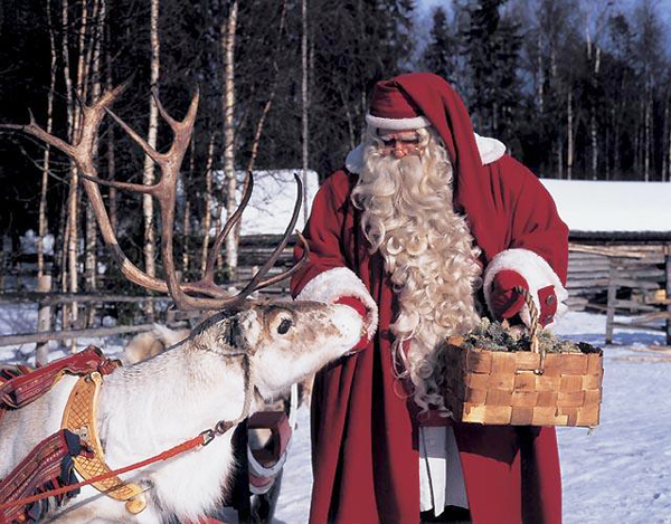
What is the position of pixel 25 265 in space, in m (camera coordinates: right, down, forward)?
(-8.99, 0.10, 23.09)

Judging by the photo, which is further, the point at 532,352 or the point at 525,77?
the point at 525,77

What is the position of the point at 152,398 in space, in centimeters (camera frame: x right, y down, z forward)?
(-62, 46, 270)

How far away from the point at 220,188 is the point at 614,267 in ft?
24.8

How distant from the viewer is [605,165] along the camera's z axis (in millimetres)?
40844

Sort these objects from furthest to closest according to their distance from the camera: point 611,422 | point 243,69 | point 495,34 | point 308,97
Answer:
point 495,34
point 308,97
point 243,69
point 611,422

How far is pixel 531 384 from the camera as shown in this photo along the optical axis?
7.75 feet

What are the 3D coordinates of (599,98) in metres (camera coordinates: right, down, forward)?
(12.44, -7.68, 37.50)

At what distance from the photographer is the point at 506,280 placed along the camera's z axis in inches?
104

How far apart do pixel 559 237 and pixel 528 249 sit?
0.15 meters

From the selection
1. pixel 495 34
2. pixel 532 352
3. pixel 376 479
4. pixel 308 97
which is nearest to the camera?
pixel 532 352

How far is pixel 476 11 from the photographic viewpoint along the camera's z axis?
113 feet

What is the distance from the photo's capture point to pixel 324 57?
24797mm

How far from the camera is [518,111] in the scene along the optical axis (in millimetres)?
35094

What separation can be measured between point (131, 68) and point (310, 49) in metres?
6.73

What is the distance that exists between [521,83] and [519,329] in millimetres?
34797

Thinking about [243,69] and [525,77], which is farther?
[525,77]

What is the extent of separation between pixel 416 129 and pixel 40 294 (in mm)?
7450

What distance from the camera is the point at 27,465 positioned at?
8.43ft

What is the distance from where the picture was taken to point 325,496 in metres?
2.82

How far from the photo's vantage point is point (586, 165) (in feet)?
131

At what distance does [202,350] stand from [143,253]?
10.7 metres

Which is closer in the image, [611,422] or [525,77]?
[611,422]
